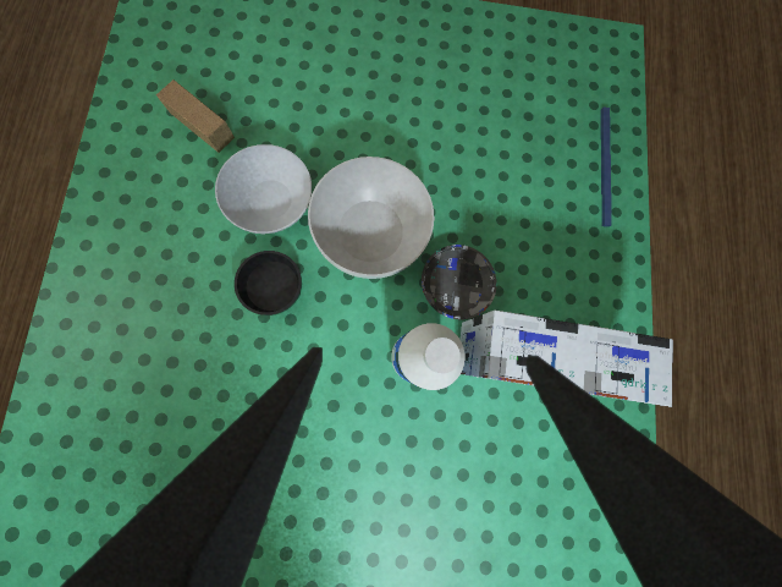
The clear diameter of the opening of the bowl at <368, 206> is 14.4 cm.
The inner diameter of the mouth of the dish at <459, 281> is 9.1 cm.
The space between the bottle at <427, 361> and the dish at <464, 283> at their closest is 2.8 cm.
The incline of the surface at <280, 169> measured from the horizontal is 39°.
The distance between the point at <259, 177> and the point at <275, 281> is 14.3 cm.
